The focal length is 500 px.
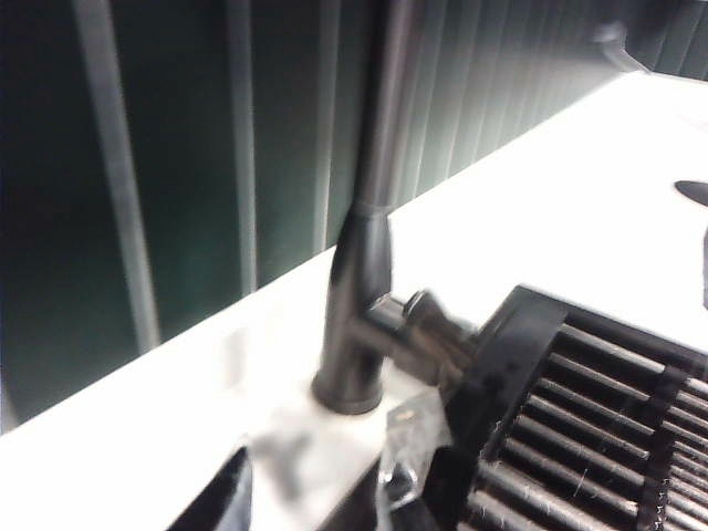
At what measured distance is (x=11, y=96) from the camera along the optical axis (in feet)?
0.572

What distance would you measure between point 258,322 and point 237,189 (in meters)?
0.092

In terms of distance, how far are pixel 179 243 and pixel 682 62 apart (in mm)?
1899

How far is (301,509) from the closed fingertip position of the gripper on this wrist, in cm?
19.7

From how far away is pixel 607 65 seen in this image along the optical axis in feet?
3.937

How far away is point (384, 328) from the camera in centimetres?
27.8

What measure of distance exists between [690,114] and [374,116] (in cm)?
152.6

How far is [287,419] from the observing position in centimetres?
31.7

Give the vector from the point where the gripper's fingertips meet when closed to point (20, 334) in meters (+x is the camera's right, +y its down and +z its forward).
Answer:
(-0.134, -0.010, 0.115)

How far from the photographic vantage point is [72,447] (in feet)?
0.793

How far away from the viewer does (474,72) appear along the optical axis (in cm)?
52.9

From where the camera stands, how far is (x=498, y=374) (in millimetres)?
370

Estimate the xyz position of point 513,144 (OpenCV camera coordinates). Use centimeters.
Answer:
(22.1, -18.0, 74.0)

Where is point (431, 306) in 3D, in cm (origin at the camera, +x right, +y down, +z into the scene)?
(2.8, 1.7, 20.8)

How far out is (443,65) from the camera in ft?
1.510

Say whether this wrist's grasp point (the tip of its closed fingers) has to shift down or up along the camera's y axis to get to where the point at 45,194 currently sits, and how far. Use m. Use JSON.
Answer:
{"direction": "up", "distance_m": 0.066}

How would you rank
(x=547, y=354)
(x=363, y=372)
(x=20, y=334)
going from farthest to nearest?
(x=547, y=354) → (x=363, y=372) → (x=20, y=334)

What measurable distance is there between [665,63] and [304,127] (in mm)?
1797

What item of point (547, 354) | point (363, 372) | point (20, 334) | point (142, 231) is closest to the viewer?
point (20, 334)

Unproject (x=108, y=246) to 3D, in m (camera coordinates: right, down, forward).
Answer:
(-0.116, -0.009, 0.230)

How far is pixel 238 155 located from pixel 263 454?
17.2 centimetres

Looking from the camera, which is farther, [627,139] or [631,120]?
[631,120]

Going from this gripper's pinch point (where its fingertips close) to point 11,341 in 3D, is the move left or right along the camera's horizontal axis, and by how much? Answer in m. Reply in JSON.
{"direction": "left", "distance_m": 0.136}

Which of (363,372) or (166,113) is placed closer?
(166,113)

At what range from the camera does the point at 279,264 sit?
0.351 meters

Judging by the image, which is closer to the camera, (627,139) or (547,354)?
(547,354)

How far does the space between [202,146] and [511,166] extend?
0.561m
